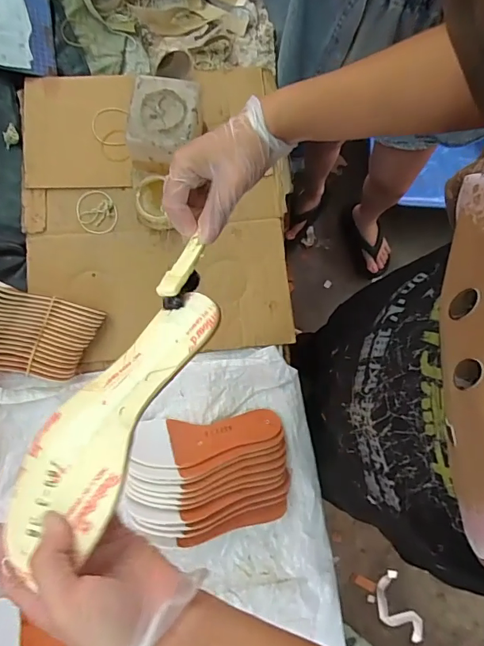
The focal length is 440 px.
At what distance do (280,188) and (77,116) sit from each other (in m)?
0.382

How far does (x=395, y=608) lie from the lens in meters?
1.358

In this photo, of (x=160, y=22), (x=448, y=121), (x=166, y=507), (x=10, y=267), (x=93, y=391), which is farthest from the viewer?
(x=160, y=22)

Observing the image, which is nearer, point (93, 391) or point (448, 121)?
point (93, 391)

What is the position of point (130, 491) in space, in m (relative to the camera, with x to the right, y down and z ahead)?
(-0.153, 0.230, 0.598)

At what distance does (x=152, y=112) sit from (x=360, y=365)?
1.572 ft

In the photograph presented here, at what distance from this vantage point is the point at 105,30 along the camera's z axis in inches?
31.63

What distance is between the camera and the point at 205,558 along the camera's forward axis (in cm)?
65.2

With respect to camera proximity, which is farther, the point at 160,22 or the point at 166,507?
the point at 160,22

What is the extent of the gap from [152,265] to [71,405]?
0.437 meters

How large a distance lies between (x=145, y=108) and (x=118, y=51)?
0.839 ft

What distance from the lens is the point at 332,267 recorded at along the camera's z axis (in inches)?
58.86

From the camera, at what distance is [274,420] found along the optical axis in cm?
67.2

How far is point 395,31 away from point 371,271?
36.33 inches

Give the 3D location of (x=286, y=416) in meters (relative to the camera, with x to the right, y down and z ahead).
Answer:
(0.066, 0.142, 0.672)

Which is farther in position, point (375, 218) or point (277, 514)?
point (375, 218)

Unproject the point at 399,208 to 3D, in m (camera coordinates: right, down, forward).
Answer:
(0.485, -0.356, 1.362)

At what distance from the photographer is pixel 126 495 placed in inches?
23.50

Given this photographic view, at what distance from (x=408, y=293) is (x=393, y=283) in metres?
0.276

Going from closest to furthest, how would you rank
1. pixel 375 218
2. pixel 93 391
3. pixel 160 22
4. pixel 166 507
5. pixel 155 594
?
pixel 155 594, pixel 93 391, pixel 166 507, pixel 160 22, pixel 375 218

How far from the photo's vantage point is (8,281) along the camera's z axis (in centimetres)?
69.2

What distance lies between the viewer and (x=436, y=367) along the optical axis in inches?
12.92

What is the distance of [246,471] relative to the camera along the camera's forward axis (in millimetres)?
638
